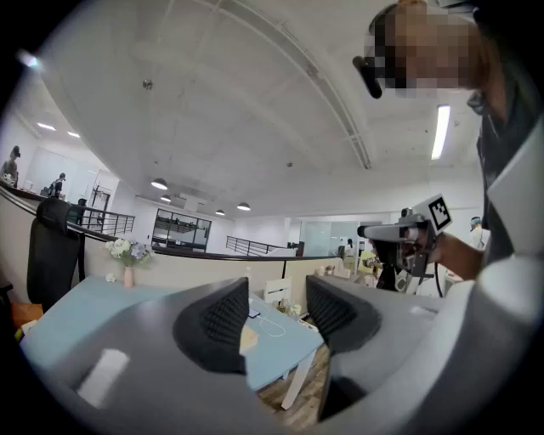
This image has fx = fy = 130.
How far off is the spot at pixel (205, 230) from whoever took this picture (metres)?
6.401
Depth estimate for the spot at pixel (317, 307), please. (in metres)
0.074
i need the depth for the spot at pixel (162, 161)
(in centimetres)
370.5
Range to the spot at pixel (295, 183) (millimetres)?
4688
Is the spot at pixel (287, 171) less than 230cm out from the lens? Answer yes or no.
No
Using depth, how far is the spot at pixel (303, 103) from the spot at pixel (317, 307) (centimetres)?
282.1
